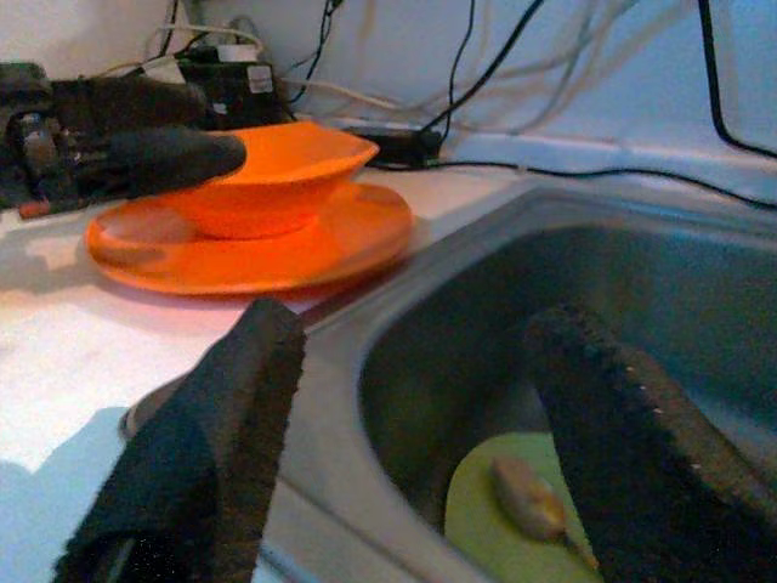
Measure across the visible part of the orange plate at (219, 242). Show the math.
Real span: about 21.0 cm
Endpoints: (90, 252), (411, 229)
Span in pixels = sqrt((411 - 90)^2 + (252 - 229)^2) = 322 px
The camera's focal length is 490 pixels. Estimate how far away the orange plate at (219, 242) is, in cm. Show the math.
Depth = focal length * real span / span in pixels = 490 * 21.0 / 322 = 32.0 cm
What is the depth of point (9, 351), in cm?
24.0
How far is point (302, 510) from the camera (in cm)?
15.3
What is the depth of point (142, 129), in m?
0.22
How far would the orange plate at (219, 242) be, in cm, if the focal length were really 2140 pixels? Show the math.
Depth = focal length * real span / span in pixels = 2140 * 21.0 / 322 = 139.6 cm
